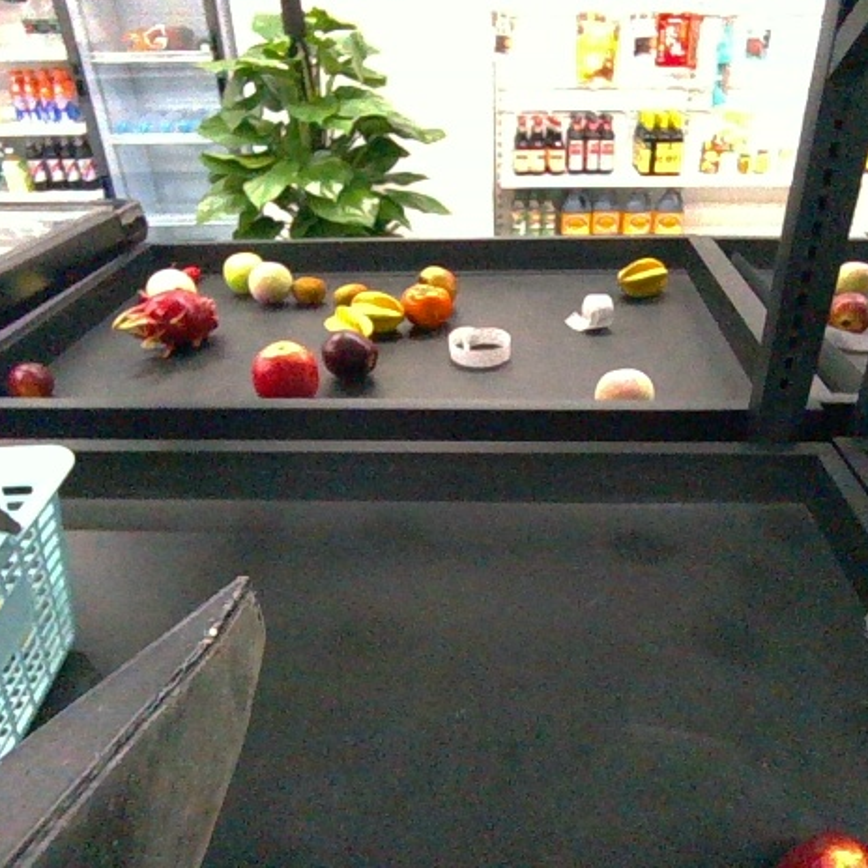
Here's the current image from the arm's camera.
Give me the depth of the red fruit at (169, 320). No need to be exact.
It's 1.3 m away.
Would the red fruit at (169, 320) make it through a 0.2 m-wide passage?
Yep
